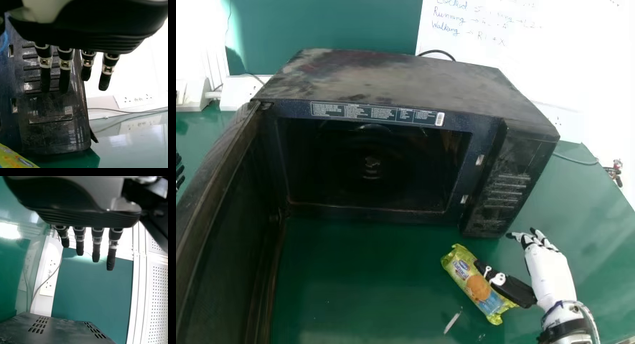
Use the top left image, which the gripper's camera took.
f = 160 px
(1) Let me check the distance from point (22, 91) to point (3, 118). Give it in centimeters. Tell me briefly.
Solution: The straight-line distance between point (22, 91) and point (3, 118) is 5.8 cm.
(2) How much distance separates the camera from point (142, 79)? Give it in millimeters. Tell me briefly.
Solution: Point (142, 79) lies at roughly 787 mm from the camera.
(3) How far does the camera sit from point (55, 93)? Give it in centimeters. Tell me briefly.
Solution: The estimated depth of point (55, 93) from the camera is 22.9 cm.
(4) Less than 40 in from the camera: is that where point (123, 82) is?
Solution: yes
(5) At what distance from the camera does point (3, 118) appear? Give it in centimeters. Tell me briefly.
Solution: Point (3, 118) appears at a camera distance of 22.8 cm.
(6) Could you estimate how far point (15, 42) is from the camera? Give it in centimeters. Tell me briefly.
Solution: In this image, the depth of point (15, 42) is roughly 22.7 cm.
